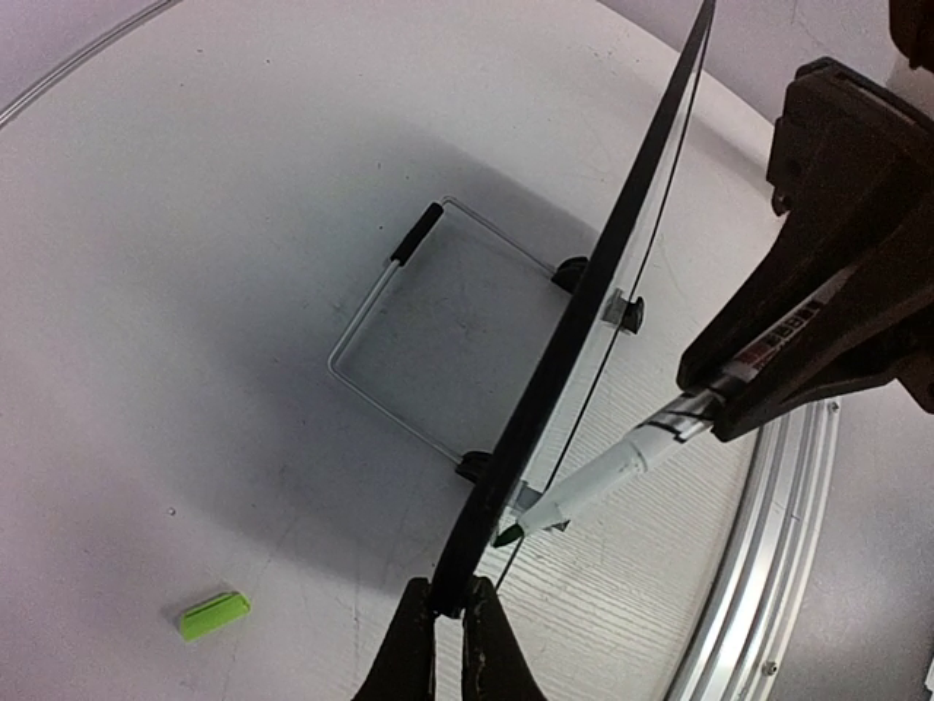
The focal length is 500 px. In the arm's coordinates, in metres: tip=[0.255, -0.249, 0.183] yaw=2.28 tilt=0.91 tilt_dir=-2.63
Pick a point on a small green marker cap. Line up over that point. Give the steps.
Small green marker cap: pixel (228, 606)
Going straight down, the gripper lands at: (378, 570)
Offset right in the image ≈ -0.083 m
Offset up in the image ≈ -0.028 m
Image right, in the arm's axes = (cos(yaw), sin(yaw)) = (cos(2.28), sin(2.28)) = (-0.651, 0.759)
Image up, in the arm's axes = (-sin(yaw), cos(yaw)) = (-0.759, -0.651)
Move = offset right · image right + offset up · image up = -0.083 · (-0.651, 0.759) + (-0.028) · (-0.759, -0.651) = (0.075, -0.045) m
New position = tip + move = (0.255, -0.249) + (0.075, -0.045) = (0.330, -0.294) m
Length of the move = √(0.075² + (-0.045)²) = 0.087 m
Lined up to begin with (within 0.02 m)? 0.087 ≥ 0.02, so no
